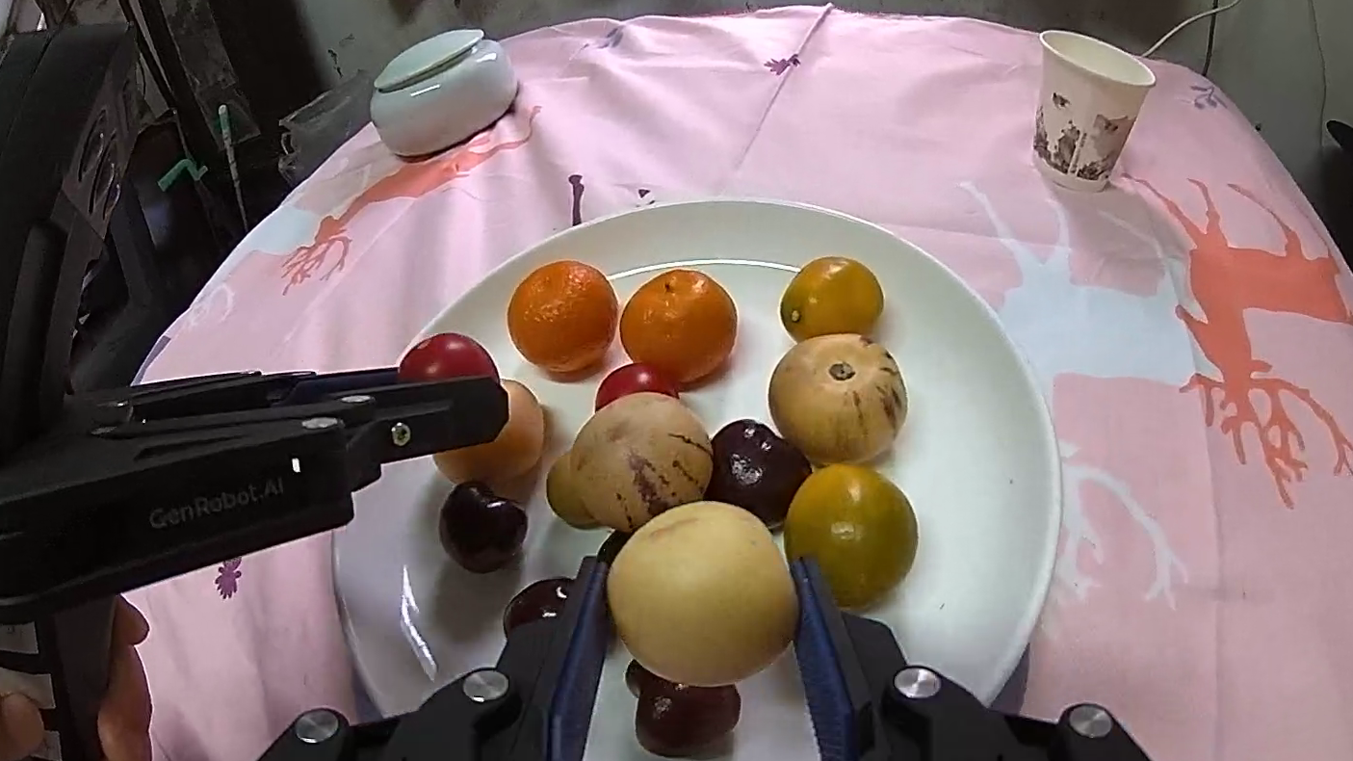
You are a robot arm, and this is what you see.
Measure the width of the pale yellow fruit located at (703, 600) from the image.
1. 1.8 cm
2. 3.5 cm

2. 3.5 cm

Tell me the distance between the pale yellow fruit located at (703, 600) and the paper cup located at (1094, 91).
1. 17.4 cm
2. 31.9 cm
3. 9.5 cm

2. 31.9 cm

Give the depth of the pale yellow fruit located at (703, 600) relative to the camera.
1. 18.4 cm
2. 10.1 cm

2. 10.1 cm

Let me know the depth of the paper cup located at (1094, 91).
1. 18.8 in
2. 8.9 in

2. 8.9 in

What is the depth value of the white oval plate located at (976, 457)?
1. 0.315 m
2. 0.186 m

2. 0.186 m

